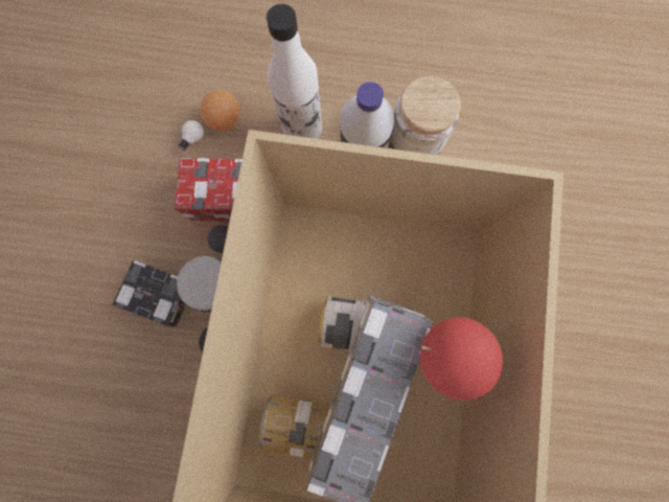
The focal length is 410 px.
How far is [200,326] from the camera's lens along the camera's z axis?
58.3 centimetres

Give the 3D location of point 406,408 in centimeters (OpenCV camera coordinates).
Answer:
(9.6, 21.1, 55.6)

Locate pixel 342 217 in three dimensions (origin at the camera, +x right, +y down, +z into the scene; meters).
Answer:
(0.011, -0.050, 0.607)

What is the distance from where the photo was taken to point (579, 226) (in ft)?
1.975

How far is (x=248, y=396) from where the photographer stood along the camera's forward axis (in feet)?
1.792

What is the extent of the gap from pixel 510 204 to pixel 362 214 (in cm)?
20.7

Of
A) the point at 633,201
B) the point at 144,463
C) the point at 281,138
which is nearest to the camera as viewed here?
the point at 281,138

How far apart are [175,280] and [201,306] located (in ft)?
0.419

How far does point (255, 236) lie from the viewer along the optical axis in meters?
0.457

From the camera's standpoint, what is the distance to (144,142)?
25.05 inches

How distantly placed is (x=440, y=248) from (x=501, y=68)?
0.308 m

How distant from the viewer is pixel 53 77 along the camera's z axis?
65.9 centimetres

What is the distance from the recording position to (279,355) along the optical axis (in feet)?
1.875

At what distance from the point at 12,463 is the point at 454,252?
0.666 meters

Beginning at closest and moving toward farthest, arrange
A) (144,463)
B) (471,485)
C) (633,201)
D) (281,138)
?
(281,138), (471,485), (144,463), (633,201)

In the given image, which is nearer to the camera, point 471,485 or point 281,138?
point 281,138

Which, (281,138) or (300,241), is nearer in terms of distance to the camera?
(281,138)

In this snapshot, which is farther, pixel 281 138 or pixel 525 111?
pixel 525 111

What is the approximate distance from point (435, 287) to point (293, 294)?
0.201m

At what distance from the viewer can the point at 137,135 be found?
639 mm

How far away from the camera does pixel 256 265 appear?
1.583ft

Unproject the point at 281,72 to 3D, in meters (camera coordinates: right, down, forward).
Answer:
(-0.060, -0.202, 0.470)

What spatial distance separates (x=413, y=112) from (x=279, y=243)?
0.839 feet
